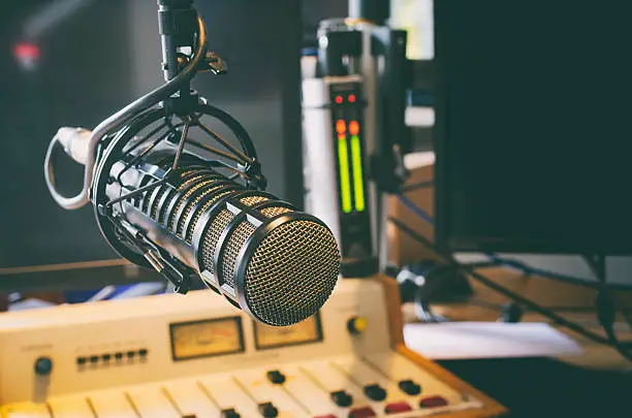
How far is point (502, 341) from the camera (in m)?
1.402
